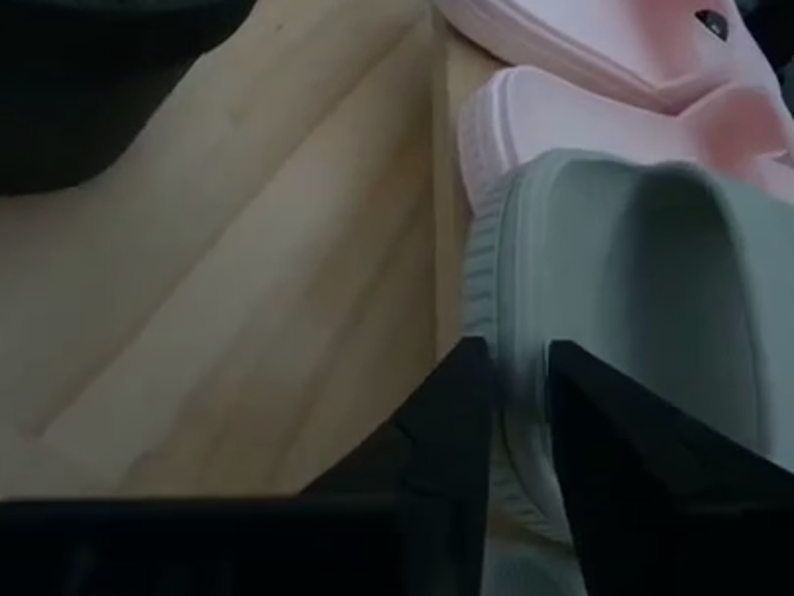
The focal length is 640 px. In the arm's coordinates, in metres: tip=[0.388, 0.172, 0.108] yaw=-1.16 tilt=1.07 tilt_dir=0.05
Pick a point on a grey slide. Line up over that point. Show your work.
Grey slide: at (714, 337)
Going straight down, the gripper lands at: (496, 388)
Offset right in the image ≈ 0.053 m
Offset up in the image ≈ 0.021 m
Image right, in the arm's axes = (cos(yaw), sin(yaw)) = (cos(-1.16), sin(-1.16)) = (0.399, -0.917)
Image up, in the arm's axes = (-sin(yaw), cos(yaw)) = (0.917, 0.399)
Move = offset right * image right + offset up * image up = 0.053 * (0.399, -0.917) + 0.021 * (0.917, 0.399) = (0.040, -0.040) m
Goal = tip + move = (0.388, 0.172) + (0.040, -0.040) = (0.428, 0.132) m
Length of the move = sqrt(0.040^2 + (-0.040)^2) = 0.057 m
Lined up before the move (within 0.02 m)? 0.057 >= 0.02, so no
